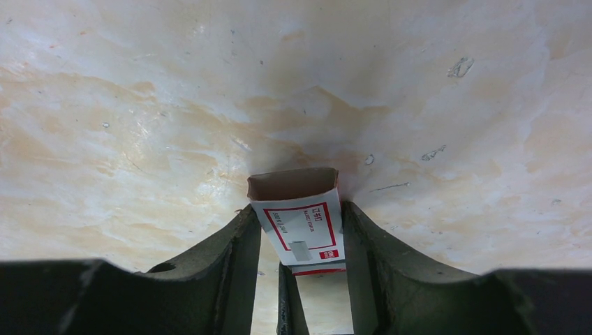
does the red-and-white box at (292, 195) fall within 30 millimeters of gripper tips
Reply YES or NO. YES
